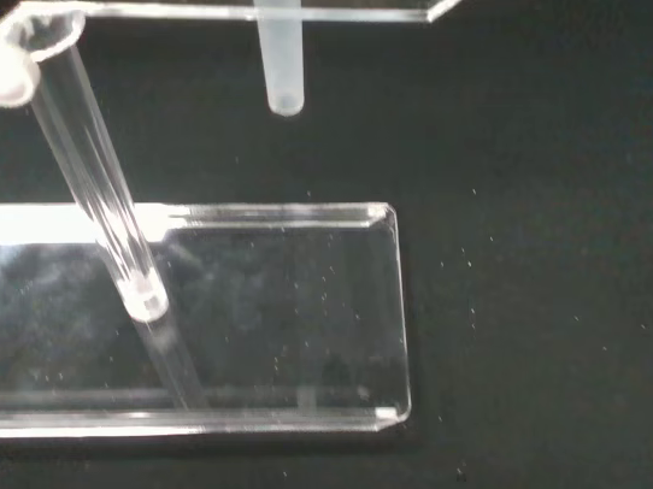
- How far are the spout at pixel (x=282, y=56) and the surface at (x=201, y=118) from each other? Give it in centimeters.
= 17.1
- Quick check: how far is the surface at (x=396, y=351) from the surface at (x=160, y=479)? Give it in centimeters.
= 9.7
- Is the surface at (x=93, y=375) nearer the camera than the spout at pixel (x=282, y=56), or is it the reverse?
= spout at pixel (x=282, y=56)
- depth check: the surface at (x=201, y=118) vs the surface at (x=160, y=479), which is farther
= surface at (x=201, y=118)
- What's the z-distance of the surface at (x=318, y=258) from the camera? Give it in centimeters.
= 30.4
- Find which of the surface at (x=315, y=424) and the surface at (x=236, y=199) lies farther from the camera.
= surface at (x=236, y=199)
- What is the distance between the camera and the surface at (x=396, y=351)? Give it in centimeters.
= 28.0
